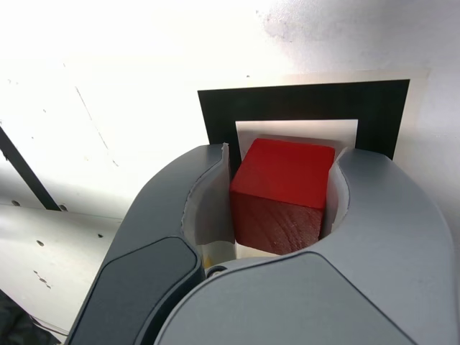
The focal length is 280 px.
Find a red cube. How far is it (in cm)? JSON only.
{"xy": [278, 186], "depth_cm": 11.8}
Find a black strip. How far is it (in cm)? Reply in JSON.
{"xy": [34, 181], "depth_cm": 24.8}
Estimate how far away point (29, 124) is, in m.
0.20
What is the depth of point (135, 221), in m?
0.08
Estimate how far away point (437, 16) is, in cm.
10.2
